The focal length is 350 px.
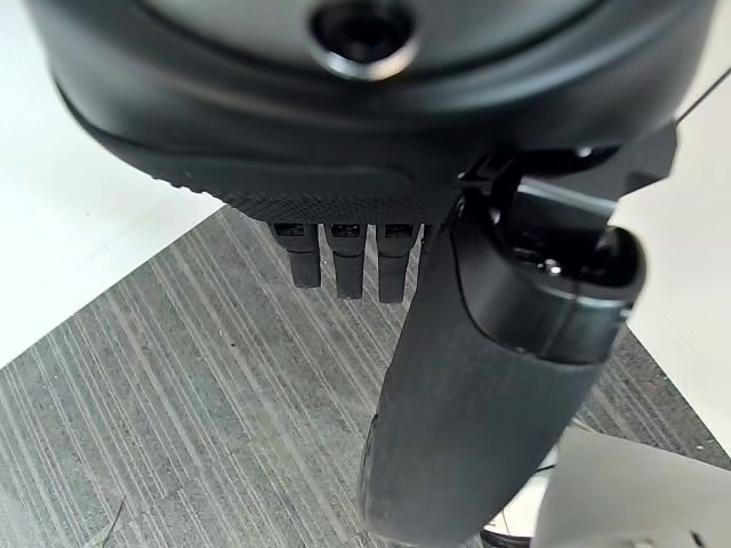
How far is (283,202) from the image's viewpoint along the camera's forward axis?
8.5 cm

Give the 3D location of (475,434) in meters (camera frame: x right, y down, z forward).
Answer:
(0.020, 0.030, 0.072)

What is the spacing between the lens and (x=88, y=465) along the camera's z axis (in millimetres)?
584

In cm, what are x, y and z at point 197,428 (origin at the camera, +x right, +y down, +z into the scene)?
(-30.0, 22.9, 56.8)

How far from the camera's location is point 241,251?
1.988 feet

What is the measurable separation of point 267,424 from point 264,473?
0.244 ft

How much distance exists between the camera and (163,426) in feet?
1.887

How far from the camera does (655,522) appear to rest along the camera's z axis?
0.453 feet

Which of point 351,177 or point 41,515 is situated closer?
point 351,177

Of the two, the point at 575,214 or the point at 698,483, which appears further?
the point at 698,483

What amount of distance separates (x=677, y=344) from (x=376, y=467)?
589 millimetres

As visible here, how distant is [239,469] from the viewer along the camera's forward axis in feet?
1.815

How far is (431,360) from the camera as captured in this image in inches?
2.75

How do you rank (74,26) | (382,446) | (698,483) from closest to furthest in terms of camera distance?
(74,26) < (382,446) < (698,483)

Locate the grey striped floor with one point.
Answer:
[171,388]

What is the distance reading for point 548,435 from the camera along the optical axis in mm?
68

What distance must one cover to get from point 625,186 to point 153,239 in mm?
729

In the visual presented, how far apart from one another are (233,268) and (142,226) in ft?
0.644
